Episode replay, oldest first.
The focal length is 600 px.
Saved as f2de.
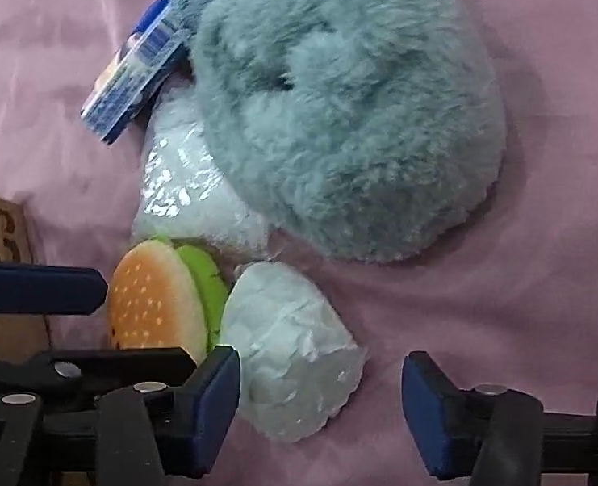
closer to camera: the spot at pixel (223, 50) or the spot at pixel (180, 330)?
The spot at pixel (223, 50) is in front.
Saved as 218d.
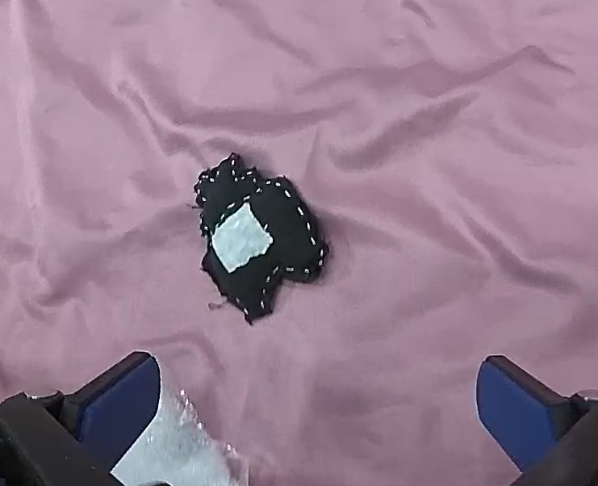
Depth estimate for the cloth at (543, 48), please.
Close to 23.7 centimetres.
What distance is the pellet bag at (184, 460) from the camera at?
Depth: 23.7 centimetres.
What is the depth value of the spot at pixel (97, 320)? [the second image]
I'd estimate 28.3 centimetres.
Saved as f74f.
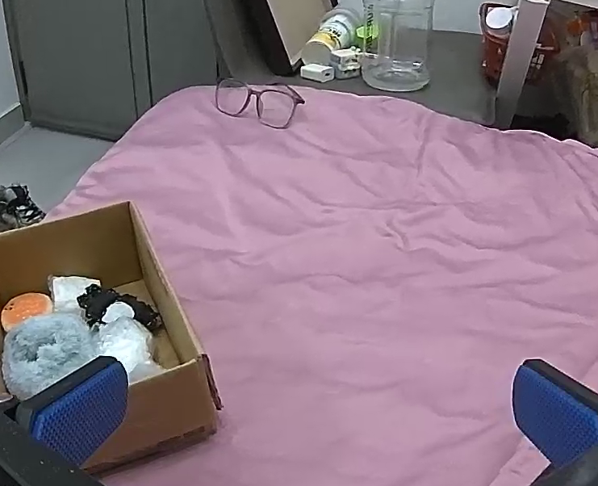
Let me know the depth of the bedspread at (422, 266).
Looks like 59.3 centimetres.
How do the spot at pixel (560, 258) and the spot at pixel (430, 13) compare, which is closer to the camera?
The spot at pixel (560, 258), it seems.
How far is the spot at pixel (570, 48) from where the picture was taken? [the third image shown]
Approximately 103.7 centimetres.
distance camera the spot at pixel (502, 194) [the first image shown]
That's 16.3 centimetres.
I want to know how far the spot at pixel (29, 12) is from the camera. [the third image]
Roughly 156.9 centimetres.
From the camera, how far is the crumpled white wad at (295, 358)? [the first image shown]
It's roughly 16.0 centimetres from the lens.
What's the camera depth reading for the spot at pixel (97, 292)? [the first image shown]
Approximately 21.7 centimetres.
